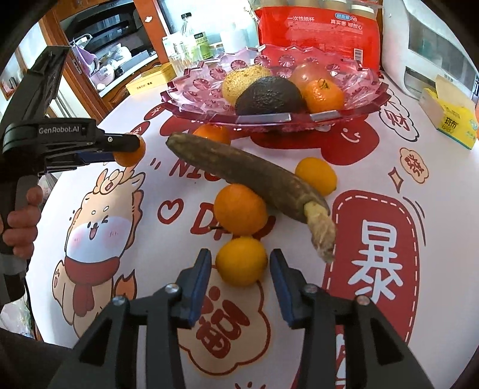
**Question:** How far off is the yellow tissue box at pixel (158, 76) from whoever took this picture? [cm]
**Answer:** About 39.4 cm.

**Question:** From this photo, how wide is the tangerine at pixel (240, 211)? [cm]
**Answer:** About 4.0 cm.

